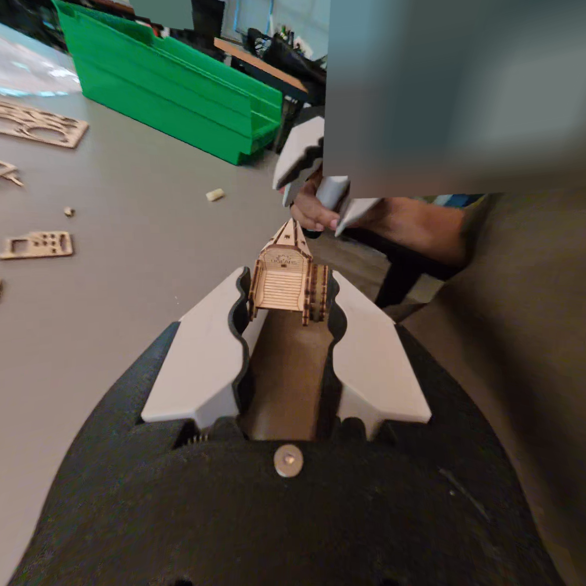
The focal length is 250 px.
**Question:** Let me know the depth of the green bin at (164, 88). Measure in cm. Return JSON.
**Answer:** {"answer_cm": 36.4}

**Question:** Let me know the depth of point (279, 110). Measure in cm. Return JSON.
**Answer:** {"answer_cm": 51.6}

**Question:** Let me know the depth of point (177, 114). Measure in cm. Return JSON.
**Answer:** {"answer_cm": 38.5}

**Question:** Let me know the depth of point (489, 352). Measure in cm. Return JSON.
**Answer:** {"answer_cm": 16.9}

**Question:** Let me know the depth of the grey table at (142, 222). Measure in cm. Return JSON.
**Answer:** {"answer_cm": 24.4}

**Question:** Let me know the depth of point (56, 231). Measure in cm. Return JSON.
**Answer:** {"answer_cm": 20.0}

